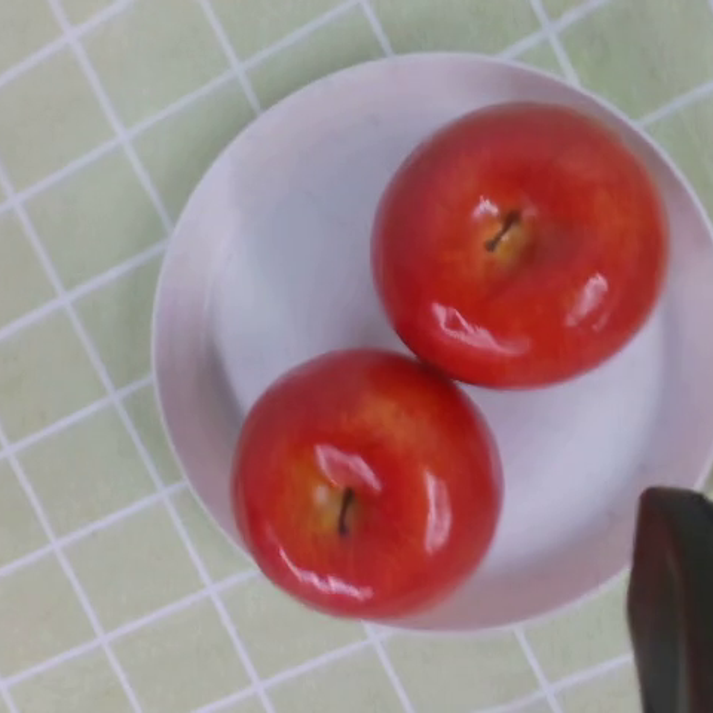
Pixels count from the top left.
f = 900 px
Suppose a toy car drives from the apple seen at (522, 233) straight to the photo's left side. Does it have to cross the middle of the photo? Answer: yes
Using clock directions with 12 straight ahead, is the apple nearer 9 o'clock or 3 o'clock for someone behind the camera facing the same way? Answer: 3 o'clock
